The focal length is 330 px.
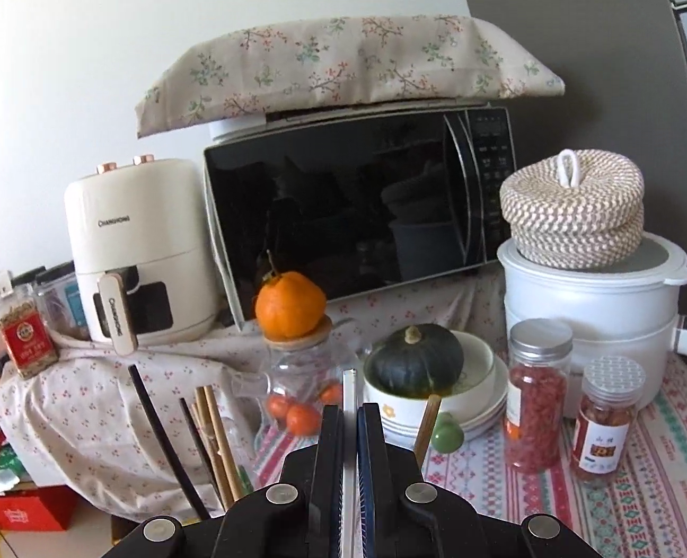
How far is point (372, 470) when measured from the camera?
3.22 inches

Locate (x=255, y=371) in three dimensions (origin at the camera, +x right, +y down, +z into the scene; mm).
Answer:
(-134, 140, 571)

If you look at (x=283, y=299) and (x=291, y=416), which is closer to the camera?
(x=283, y=299)

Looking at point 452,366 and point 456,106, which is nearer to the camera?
point 452,366

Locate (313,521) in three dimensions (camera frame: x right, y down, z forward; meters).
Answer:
(-0.006, 0.050, 0.069)

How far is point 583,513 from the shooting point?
257 millimetres

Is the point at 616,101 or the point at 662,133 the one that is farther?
the point at 616,101

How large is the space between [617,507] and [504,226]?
445mm

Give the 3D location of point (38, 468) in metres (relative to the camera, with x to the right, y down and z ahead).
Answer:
(-0.551, 0.324, 0.473)

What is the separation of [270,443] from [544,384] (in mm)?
328

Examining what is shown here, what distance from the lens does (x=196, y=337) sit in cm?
59.0

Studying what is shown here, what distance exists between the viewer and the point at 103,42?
65.9 cm

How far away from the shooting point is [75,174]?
712 mm

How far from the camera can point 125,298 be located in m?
0.487

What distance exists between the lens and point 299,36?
0.439 m

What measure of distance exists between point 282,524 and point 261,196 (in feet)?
1.530

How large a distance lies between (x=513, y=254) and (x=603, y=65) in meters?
0.420

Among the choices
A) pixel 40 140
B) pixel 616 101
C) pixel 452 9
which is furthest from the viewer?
pixel 452 9

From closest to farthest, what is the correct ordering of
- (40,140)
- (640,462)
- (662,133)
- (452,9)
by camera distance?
(640,462), (662,133), (40,140), (452,9)

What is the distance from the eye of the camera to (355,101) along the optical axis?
484 millimetres

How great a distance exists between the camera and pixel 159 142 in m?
0.742

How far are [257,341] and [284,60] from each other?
0.399m

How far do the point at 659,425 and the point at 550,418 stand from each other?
18.3 cm
